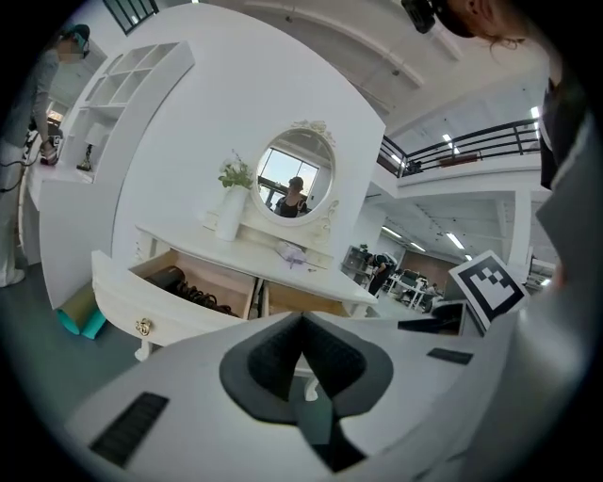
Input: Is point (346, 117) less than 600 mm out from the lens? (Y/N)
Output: N.
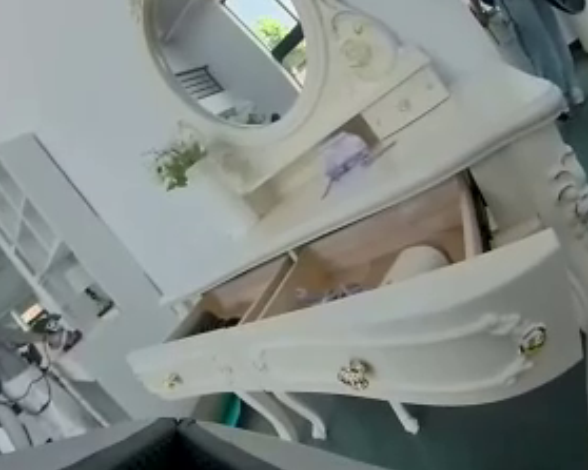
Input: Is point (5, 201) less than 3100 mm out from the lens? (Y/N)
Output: Y.
